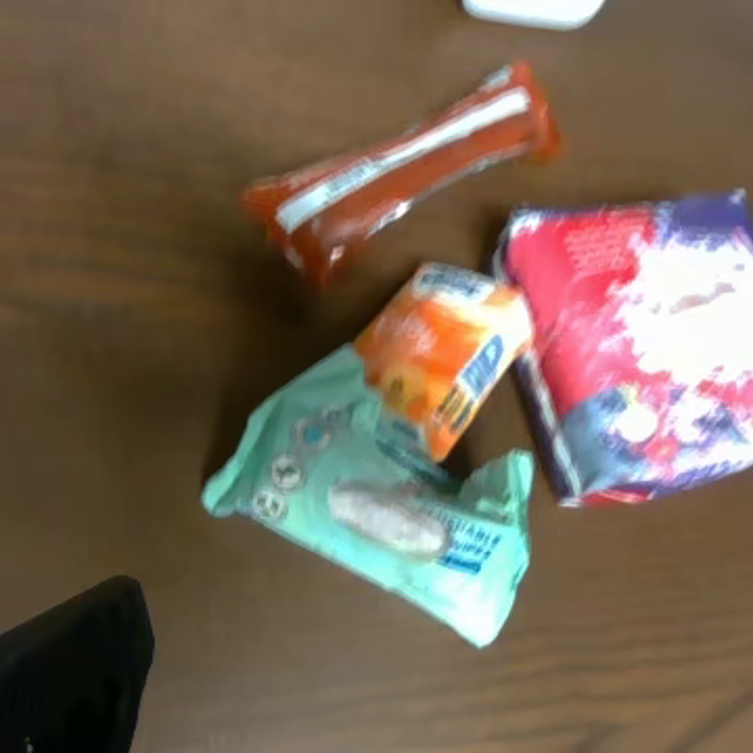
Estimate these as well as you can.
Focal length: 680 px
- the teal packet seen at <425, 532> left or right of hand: Left
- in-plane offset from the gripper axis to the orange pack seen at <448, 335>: Left by 0.3 inches / down by 1.1 inches
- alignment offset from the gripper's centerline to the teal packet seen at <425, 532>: Left by 0.6 inches / down by 3.0 inches
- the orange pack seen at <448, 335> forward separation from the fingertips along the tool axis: 6.7 inches
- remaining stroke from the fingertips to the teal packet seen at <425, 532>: 4.4 inches
